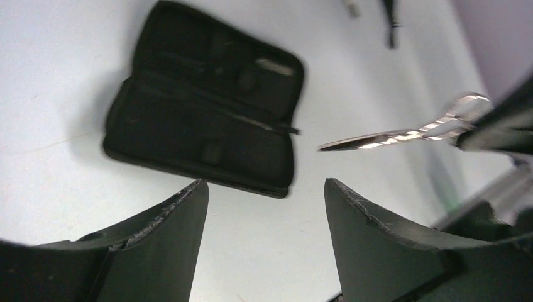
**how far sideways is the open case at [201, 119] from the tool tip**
left 7.9 cm

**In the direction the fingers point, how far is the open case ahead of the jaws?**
15.7 cm

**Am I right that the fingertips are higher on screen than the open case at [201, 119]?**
no

